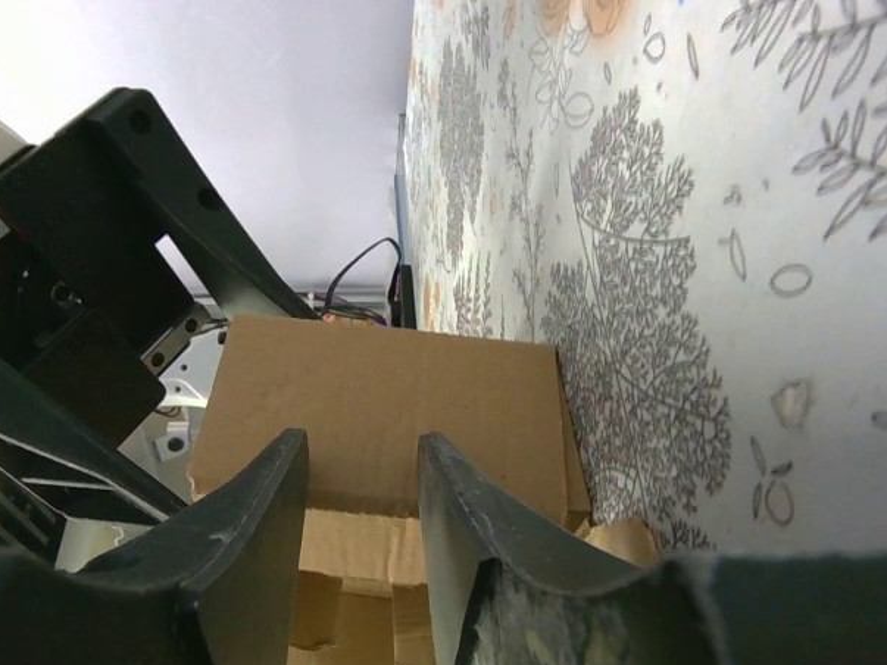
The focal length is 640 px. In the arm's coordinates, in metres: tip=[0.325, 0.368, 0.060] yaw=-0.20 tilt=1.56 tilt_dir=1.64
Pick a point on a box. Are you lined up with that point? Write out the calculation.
Box: pixel (378, 386)
Going straight down, the gripper lands at: (590, 440)
Offset right in the picture ≈ -0.012 m
Offset up in the picture ≈ 0.019 m
Picture right, in the arm's axes = (cos(yaw), sin(yaw)) = (cos(-0.20), sin(-0.20)) = (0.980, -0.199)
Picture up, in the arm's axes = (-sin(yaw), cos(yaw)) = (0.199, 0.980)
Move = offset right × picture right + offset up × picture up = -0.012 × (0.980, -0.199) + 0.019 × (0.199, 0.980) = (-0.008, 0.021) m
New position = tip + move = (0.325, 0.368) + (-0.008, 0.021) = (0.317, 0.389) m
Length of the move = √((-0.008)² + 0.021²) = 0.022 m
Lined up (within 0.02 m)? 0.022 ≥ 0.02, so no
